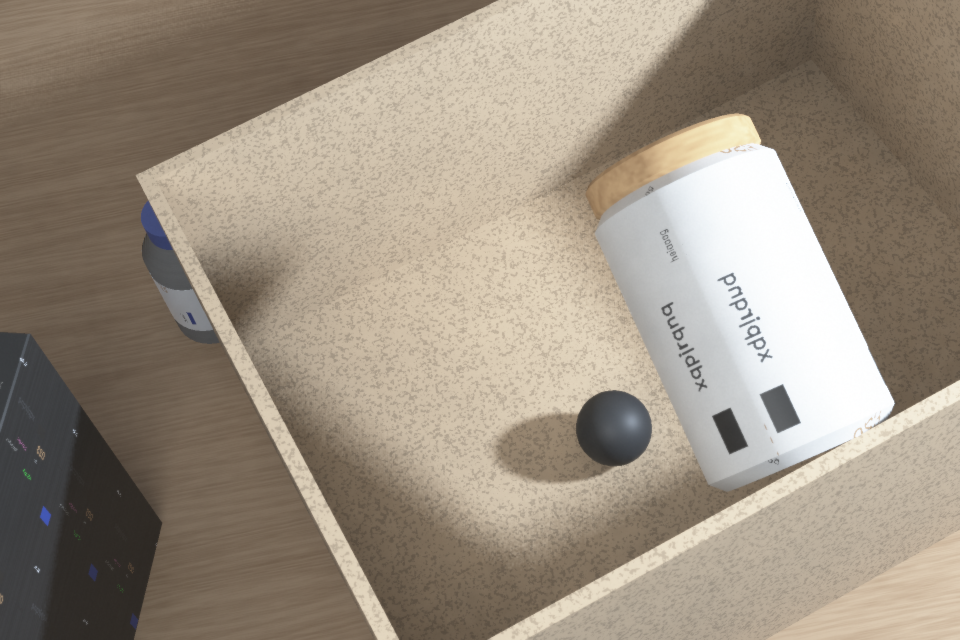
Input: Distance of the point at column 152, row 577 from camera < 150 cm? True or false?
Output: true
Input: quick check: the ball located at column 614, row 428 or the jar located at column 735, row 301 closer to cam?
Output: the jar
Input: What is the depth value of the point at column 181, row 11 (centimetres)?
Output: about 107.1 cm
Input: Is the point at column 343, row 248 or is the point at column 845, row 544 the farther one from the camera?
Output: the point at column 343, row 248
